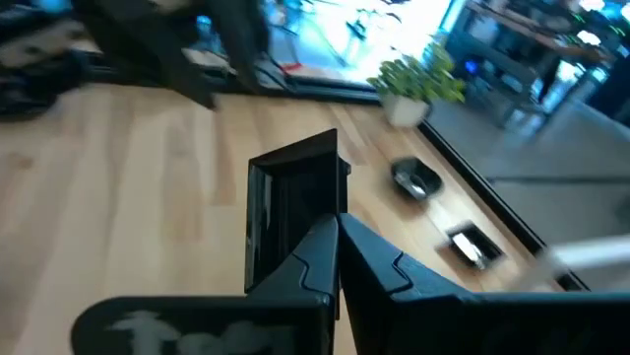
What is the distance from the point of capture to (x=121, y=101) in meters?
0.496

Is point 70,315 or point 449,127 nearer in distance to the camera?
point 70,315

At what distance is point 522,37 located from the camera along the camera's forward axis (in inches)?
121.16

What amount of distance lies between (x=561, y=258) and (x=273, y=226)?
8.01 inches

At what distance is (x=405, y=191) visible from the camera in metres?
0.499

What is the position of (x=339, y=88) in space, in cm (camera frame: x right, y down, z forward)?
(5.6, -19.2, 70.4)

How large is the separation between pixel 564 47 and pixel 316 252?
3.525 metres

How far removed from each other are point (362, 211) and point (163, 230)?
0.814ft

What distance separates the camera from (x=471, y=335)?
3.5 cm

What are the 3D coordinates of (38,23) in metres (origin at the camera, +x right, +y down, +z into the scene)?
(-0.135, -0.075, 0.156)

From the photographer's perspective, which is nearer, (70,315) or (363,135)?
(70,315)

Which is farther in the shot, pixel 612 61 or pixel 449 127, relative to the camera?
pixel 612 61

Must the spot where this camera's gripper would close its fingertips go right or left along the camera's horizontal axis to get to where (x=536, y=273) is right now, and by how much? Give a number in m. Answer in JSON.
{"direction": "right", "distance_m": 0.151}

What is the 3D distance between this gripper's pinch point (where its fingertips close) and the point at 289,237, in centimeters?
4.6

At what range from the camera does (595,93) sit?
139.13 inches

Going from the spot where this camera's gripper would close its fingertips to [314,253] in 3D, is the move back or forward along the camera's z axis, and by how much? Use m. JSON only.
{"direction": "back", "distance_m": 0.034}

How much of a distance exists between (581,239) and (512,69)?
1.705 m

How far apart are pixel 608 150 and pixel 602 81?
0.790 m

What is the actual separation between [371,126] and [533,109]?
3181 mm

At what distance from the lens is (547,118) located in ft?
10.761

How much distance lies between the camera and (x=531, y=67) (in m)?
2.928

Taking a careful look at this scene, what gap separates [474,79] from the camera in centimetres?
340.4

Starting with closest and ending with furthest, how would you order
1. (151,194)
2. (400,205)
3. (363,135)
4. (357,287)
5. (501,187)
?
(357,287) < (151,194) < (400,205) < (363,135) < (501,187)

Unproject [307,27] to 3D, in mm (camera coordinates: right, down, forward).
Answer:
(-66, -1715, 3698)

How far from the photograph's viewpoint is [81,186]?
354mm

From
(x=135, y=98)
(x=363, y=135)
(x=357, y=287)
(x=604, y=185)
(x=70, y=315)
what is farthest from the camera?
(x=604, y=185)

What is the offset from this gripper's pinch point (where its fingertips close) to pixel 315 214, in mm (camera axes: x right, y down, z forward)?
(-10, -2, 33)
